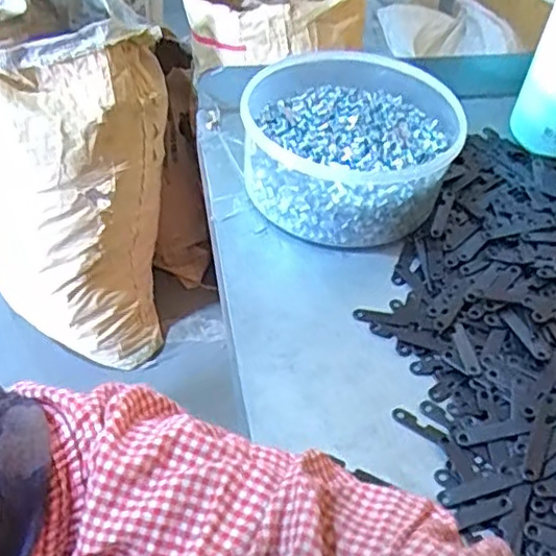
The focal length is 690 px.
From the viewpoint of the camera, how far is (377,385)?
0.401 metres

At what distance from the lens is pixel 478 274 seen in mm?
453

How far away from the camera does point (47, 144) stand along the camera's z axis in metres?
1.113

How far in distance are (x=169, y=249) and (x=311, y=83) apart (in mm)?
1097

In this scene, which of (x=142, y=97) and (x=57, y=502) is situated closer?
(x=57, y=502)

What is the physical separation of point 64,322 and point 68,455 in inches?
43.52

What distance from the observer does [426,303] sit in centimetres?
44.2

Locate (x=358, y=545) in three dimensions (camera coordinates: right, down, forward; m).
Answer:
(0.030, 0.100, 0.260)

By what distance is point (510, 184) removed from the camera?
525 millimetres

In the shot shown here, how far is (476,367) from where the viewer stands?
401mm

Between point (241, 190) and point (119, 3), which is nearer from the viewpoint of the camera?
point (241, 190)

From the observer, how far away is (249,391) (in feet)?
1.297

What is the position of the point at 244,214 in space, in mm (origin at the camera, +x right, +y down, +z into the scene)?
(-24, -46, 495)

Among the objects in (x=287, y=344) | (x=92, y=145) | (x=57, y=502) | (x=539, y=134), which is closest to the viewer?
(x=57, y=502)

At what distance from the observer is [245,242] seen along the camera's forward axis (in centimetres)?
48.0

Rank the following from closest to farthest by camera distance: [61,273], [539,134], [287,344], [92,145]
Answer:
[287,344] → [539,134] → [92,145] → [61,273]

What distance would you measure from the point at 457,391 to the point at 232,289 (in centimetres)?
15.2

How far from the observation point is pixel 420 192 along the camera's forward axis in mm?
462

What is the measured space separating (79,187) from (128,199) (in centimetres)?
11.1

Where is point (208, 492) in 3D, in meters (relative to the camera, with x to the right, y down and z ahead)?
(-0.027, 0.083, 0.264)

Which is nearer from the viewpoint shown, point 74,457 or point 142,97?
point 74,457

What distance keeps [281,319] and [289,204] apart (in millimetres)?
84

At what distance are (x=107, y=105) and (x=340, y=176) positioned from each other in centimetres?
78.5
